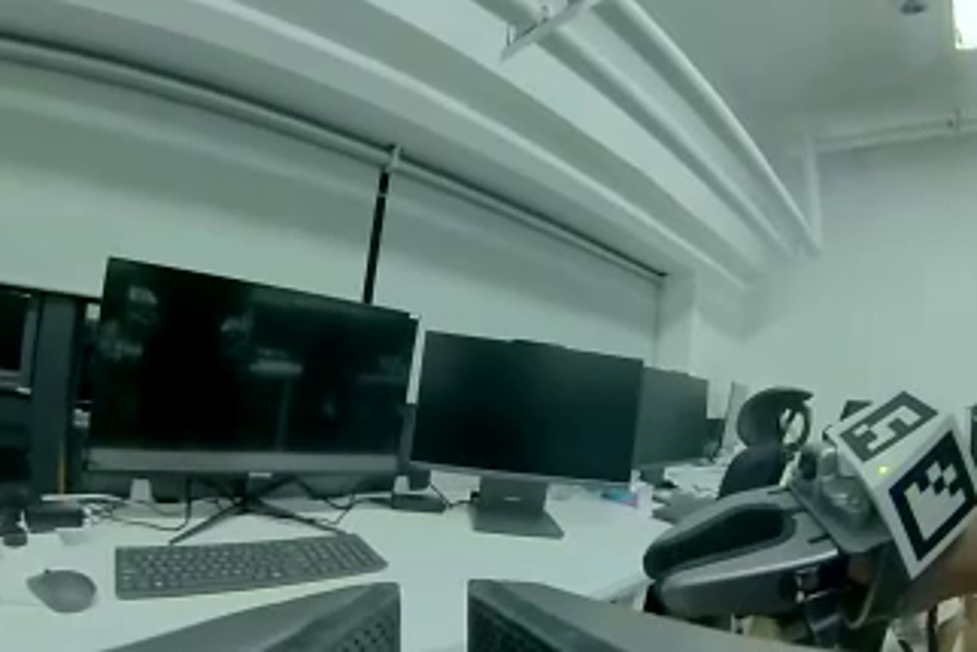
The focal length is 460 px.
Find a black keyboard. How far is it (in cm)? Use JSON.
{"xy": [174, 568], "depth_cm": 58.2}
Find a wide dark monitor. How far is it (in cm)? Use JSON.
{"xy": [213, 374], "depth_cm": 76.8}
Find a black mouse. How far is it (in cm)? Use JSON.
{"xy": [65, 589], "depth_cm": 45.7}
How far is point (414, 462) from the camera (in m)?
1.044
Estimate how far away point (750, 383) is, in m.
2.715
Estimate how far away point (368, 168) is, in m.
1.394
